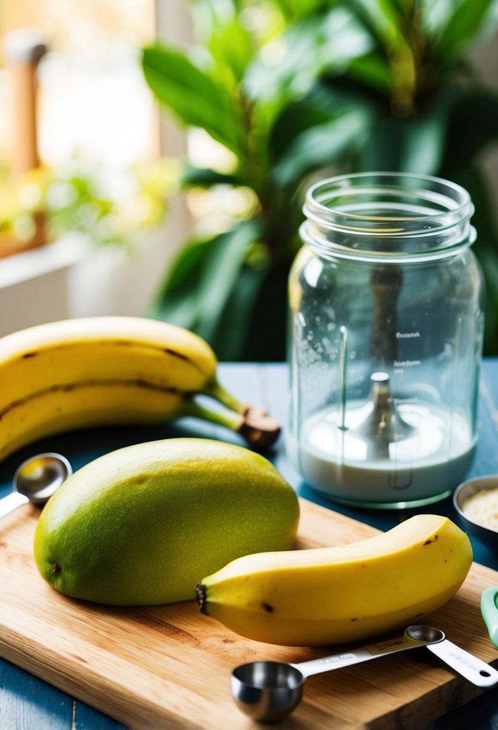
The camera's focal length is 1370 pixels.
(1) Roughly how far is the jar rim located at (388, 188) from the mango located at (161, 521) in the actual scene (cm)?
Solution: 25.2
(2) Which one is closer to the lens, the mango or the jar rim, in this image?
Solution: mango
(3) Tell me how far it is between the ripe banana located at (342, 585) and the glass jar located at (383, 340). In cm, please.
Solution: 18.0
